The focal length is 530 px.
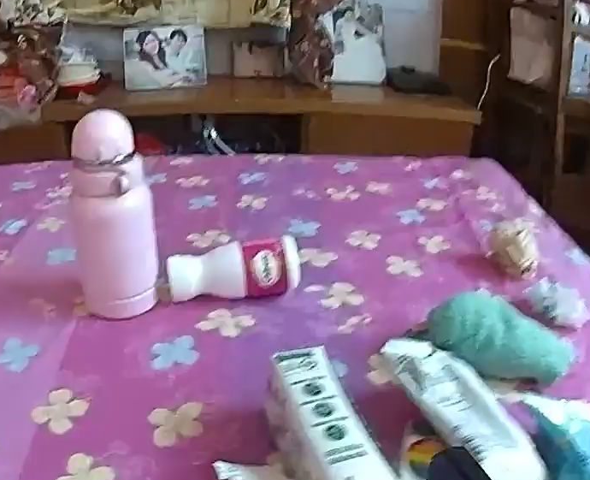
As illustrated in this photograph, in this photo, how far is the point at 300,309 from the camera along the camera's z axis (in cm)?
38.1

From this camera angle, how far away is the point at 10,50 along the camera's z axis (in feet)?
4.542

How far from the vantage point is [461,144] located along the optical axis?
151.0 cm

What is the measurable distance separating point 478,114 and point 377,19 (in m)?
0.411

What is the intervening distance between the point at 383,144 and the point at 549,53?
0.725 meters

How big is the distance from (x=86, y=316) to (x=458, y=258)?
311mm

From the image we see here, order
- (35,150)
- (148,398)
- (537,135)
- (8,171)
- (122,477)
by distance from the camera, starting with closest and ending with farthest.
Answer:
(122,477), (148,398), (8,171), (35,150), (537,135)

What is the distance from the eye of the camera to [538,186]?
1622 mm

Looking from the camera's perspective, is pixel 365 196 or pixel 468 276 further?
pixel 365 196

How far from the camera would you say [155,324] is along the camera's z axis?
373 mm

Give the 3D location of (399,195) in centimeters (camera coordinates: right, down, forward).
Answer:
(11.2, -4.8, 55.3)

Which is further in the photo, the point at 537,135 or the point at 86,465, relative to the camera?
the point at 537,135

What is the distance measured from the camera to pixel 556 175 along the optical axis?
5.106 ft

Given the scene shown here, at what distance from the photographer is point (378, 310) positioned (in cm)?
37.8

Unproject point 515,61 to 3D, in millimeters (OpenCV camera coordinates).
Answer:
(781, -626, 1644)

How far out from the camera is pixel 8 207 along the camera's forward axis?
1.935 ft

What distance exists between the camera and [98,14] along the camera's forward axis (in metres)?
1.439

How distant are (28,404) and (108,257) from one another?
119mm

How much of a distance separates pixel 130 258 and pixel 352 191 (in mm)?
274

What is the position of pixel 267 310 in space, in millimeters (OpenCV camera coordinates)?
(-20, 51, 382)

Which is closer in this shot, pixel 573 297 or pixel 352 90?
pixel 573 297

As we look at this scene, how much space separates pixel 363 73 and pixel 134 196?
52.74 inches

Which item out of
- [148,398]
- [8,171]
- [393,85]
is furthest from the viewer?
[393,85]
